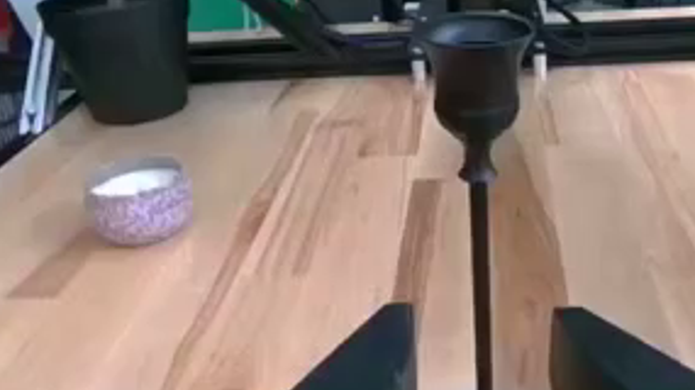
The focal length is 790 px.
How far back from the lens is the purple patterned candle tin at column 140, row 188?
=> About 46.8 centimeters.
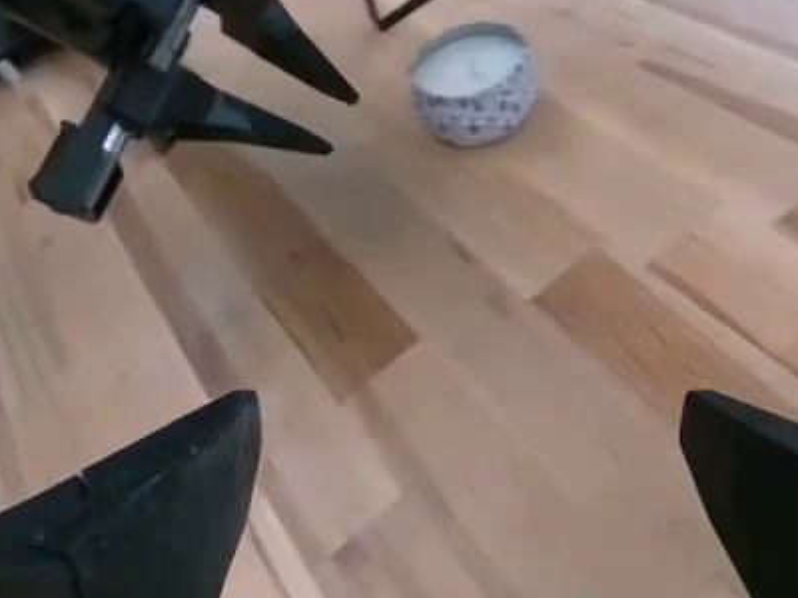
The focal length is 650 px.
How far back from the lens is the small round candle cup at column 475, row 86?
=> About 30.2 centimeters.
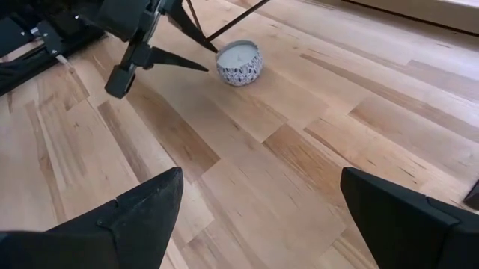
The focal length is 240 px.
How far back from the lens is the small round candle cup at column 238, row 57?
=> About 32.2 centimeters.
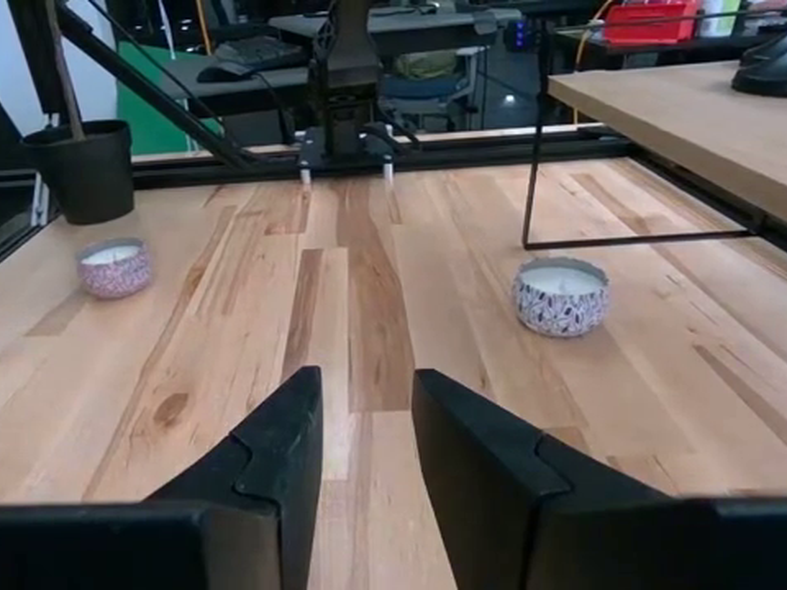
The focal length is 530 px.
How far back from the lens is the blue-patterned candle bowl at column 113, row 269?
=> About 44.8 centimeters.
